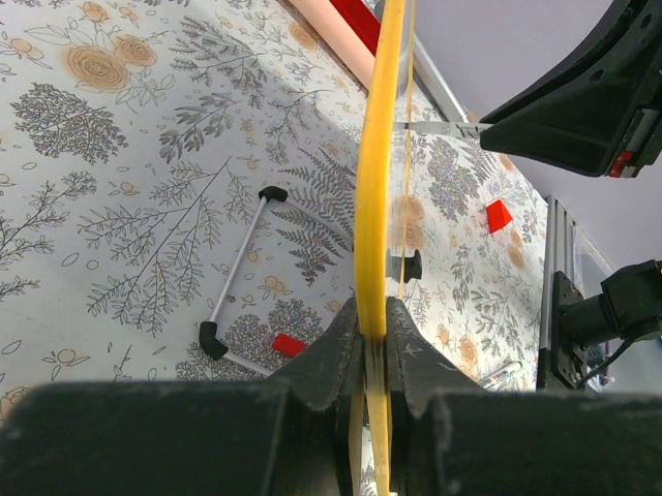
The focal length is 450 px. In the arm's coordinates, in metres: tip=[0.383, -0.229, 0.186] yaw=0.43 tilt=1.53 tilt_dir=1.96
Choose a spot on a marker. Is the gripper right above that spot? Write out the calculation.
Marker: at (502, 376)
Going straight down, the gripper lands at: (188, 422)
Offset right in the picture ≈ 0.318 m
Offset up in the picture ≈ 0.106 m
Picture right, in the arm's axes = (cos(yaw), sin(yaw)) = (cos(0.43), sin(0.43)) = (0.909, 0.417)
Picture up, in the arm's axes = (-sin(yaw), cos(yaw)) = (-0.417, 0.909)
Move = offset right × picture right + offset up × picture up = 0.318 × (0.909, 0.417) + 0.106 × (-0.417, 0.909) = (0.245, 0.229) m
Target = tip + move = (0.383, -0.229) + (0.245, 0.229) = (0.628, 0.000) m
Distance to move = √(0.245² + 0.229²) = 0.335 m
Lined up (within 0.02 m)? 0.335 ≥ 0.02, so no
